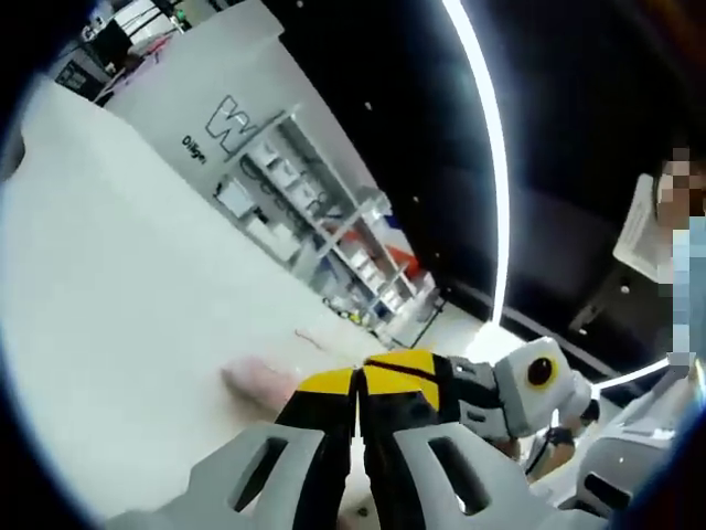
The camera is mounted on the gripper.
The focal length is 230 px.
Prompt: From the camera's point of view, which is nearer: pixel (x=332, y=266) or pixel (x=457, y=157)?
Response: Pixel (x=457, y=157).

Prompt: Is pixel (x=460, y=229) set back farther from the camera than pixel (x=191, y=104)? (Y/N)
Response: Y.

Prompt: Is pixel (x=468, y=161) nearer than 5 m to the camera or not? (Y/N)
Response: Y.

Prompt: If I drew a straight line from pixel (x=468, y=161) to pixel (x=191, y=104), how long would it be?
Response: 3.40 m.

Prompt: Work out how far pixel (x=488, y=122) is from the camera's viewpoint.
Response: 1.64 m.

